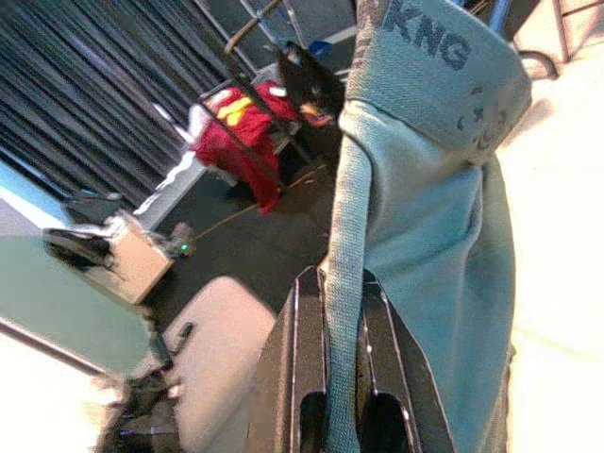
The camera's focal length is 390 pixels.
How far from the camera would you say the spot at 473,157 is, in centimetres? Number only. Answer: 12.6
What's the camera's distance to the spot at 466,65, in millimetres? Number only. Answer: 111
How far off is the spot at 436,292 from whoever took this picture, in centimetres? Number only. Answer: 12.7
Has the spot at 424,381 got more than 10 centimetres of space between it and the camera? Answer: no
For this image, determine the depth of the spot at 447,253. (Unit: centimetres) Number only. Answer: 12.9
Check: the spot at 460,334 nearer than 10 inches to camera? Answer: yes
